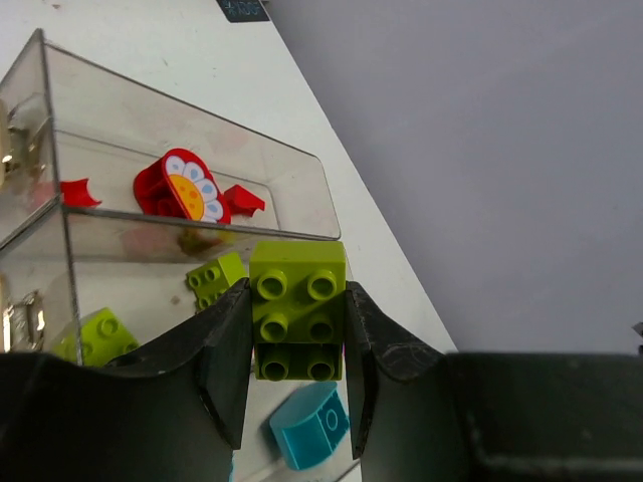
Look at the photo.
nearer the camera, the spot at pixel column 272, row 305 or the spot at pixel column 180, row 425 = The spot at pixel column 180, row 425.
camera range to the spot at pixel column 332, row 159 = 0.526 meters.
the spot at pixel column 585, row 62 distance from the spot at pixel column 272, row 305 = 0.562 meters.
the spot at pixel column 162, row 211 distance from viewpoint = 0.251 meters.
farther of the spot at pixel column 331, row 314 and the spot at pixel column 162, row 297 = The spot at pixel column 162, row 297.
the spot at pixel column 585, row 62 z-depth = 0.488 meters.
